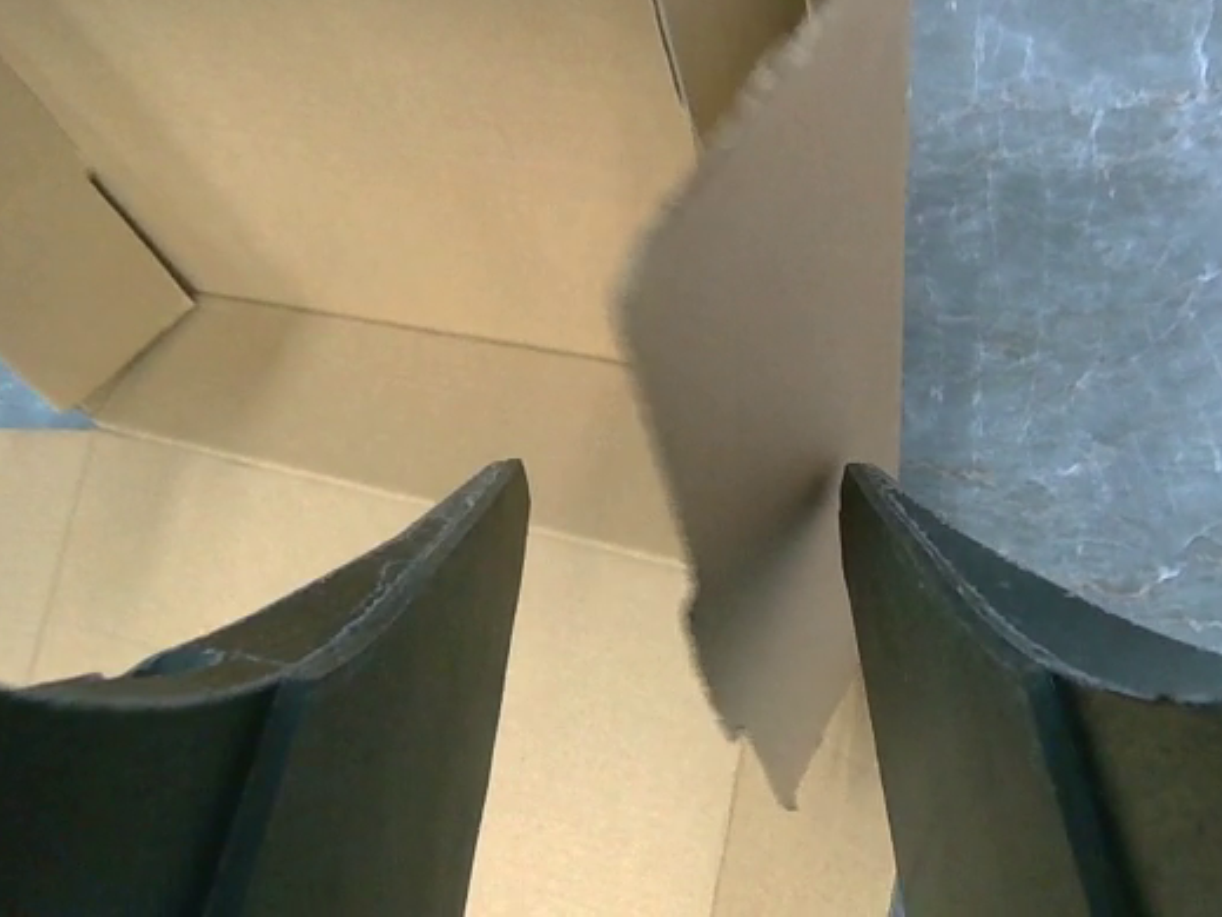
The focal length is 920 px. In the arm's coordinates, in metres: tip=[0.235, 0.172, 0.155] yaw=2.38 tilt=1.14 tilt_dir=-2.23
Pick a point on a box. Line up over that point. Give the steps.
Box: pixel (407, 139)
Going straight down, the gripper lands at: (785, 539)
Offset right in the image: about -0.087 m
Offset up in the image: about 0.100 m
Image right, in the arm's axes = (cos(yaw), sin(yaw)) = (cos(2.38), sin(2.38)) = (-0.724, 0.690)
Image up, in the arm's axes = (-sin(yaw), cos(yaw)) = (-0.690, -0.724)
Move = offset right * image right + offset up * image up = -0.087 * (-0.724, 0.690) + 0.100 * (-0.690, -0.724) = (-0.006, -0.132) m
Goal = tip + move = (0.235, 0.172) + (-0.006, -0.132) = (0.229, 0.040) m
Distance to move = sqrt((-0.006)^2 + (-0.132)^2) = 0.132 m
Lined up already (within 0.02 m)? 0.132 >= 0.02, so no
